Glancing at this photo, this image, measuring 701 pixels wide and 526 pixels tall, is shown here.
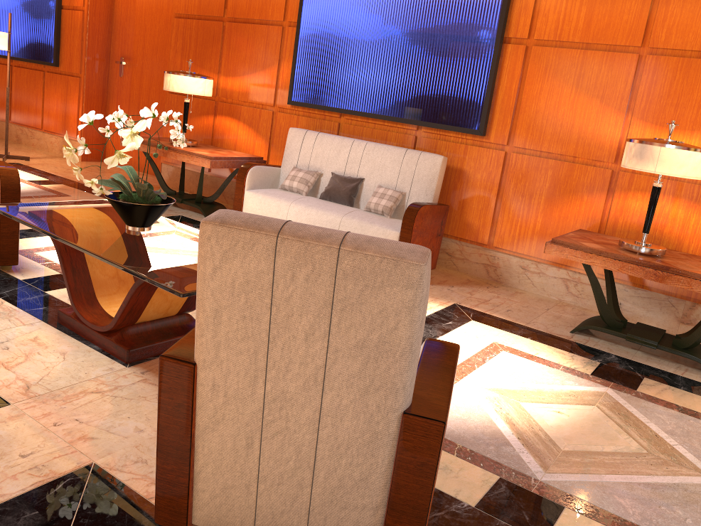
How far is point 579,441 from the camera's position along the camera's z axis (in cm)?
270

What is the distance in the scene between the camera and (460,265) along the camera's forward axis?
526 centimetres

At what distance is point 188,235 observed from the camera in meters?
3.13

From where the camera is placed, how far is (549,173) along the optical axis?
15.4 ft

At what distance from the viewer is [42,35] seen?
314 inches

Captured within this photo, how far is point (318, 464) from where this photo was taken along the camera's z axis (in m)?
1.60

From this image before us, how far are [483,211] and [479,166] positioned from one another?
0.36m

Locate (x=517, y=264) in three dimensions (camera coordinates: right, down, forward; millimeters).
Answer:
(1321, 13, 4984)

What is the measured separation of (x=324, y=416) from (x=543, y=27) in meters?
3.98

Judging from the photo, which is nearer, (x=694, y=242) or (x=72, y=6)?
(x=694, y=242)

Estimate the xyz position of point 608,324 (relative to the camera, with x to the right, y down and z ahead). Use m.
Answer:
(1.63, 0.39, 4.00)

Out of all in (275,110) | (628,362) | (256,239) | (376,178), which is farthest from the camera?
(275,110)

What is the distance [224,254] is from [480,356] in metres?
2.32

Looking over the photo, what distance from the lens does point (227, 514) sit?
1737 millimetres

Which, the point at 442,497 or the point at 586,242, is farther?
the point at 586,242

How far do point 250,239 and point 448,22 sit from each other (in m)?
4.08

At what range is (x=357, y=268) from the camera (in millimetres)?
1391

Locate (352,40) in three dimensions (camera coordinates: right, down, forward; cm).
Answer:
(2, -194, 543)

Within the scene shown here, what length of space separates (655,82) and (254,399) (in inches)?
151

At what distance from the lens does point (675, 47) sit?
4125mm

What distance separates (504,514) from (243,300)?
125 centimetres

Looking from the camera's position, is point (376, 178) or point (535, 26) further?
point (376, 178)

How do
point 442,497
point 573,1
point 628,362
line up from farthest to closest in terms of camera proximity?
point 573,1 → point 628,362 → point 442,497
